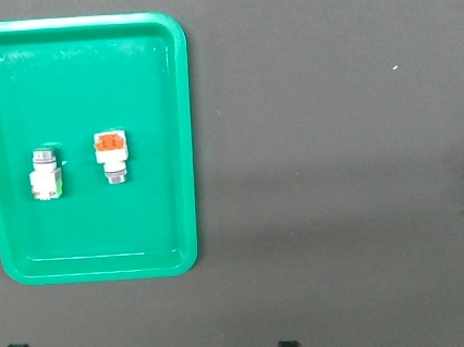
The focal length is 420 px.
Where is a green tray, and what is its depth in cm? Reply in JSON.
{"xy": [93, 240], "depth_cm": 58.6}
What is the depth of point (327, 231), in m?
0.59
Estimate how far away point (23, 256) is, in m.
0.58
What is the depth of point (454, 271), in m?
0.62
